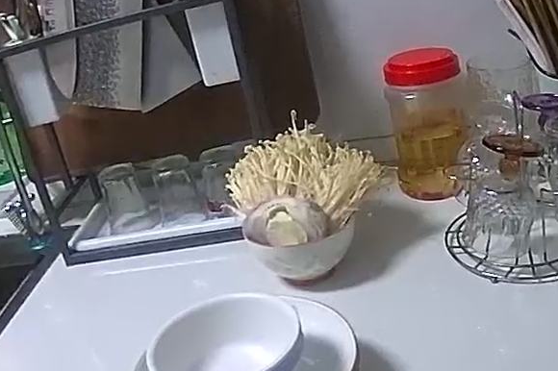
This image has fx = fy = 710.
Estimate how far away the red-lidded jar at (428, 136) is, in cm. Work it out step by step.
True size ≈ 18.2 cm
Opposite edges: (421, 48), (433, 199)
Size in the image = √((433 − 421)² + (199 − 48)²) = 151 px
Distance from the camera = focal length × true size / size in the image = 710 × 18.2 / 151 = 85.6 cm
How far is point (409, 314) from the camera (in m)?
0.657
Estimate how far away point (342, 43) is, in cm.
86.7
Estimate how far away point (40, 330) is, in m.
0.752
